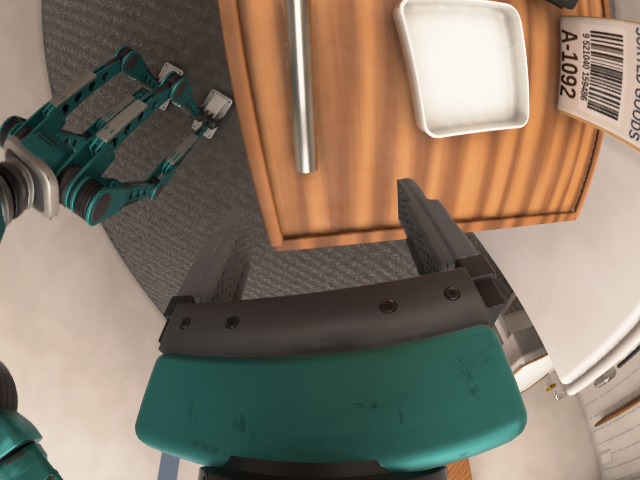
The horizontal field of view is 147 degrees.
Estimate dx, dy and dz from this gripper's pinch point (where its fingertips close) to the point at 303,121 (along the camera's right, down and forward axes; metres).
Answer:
(-0.015, -0.081, 0.038)

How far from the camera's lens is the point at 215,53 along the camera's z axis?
0.765 m

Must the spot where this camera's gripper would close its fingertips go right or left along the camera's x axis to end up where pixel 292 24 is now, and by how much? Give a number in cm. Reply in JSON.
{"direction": "left", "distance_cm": 2.2}

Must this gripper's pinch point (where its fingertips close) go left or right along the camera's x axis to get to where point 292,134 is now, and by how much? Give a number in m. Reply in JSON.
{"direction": "left", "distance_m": 0.025}

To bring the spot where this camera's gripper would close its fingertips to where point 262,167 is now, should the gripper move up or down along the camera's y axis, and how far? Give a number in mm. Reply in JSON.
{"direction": "up", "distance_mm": 53}

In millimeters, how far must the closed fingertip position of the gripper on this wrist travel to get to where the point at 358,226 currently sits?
138

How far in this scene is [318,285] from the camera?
1.591m

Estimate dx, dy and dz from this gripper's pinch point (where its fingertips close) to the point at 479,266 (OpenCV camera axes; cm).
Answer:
(5.3, 2.7, -8.0)

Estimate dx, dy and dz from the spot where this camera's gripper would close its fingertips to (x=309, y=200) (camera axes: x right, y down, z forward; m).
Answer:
(-0.012, -0.024, 0.110)

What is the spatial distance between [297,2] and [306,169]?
5.85 inches

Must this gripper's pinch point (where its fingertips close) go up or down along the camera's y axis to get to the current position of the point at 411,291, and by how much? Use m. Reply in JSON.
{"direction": "down", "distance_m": 0.031}

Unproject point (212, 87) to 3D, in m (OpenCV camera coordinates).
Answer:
(-0.460, -0.653, 0.857)

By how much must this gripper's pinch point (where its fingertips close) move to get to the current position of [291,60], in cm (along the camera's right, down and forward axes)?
(-2.4, -12.5, 0.8)

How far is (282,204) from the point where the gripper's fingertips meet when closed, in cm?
12.1

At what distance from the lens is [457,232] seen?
0.296 ft

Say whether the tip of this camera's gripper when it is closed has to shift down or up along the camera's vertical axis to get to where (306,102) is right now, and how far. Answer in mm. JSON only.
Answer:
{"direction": "up", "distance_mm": 95}

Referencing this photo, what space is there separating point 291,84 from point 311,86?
0.054ft

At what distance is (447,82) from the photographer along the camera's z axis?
0.589 ft

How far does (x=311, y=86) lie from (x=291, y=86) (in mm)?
16

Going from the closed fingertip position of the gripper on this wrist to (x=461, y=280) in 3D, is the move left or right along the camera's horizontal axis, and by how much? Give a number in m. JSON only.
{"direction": "right", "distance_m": 0.038}
